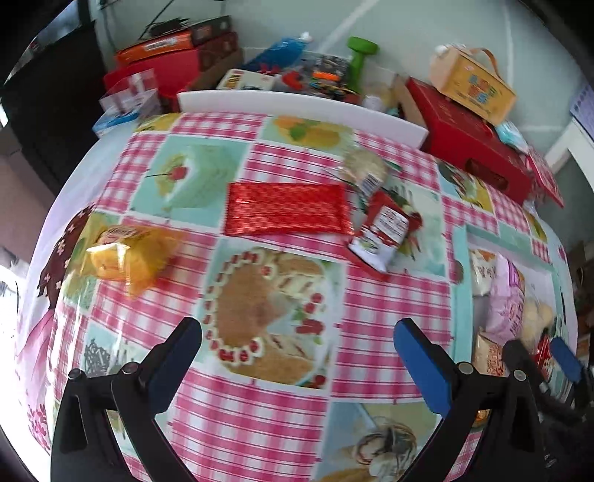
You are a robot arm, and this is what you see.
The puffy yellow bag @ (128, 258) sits 0.142 m from the camera.
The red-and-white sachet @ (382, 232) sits 0.198 m from the camera.
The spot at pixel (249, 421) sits 0.144 m from the camera.
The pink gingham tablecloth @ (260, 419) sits 0.146 m from the camera.
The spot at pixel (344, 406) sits 0.155 m from the camera.
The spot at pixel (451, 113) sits 0.322 m from the camera.
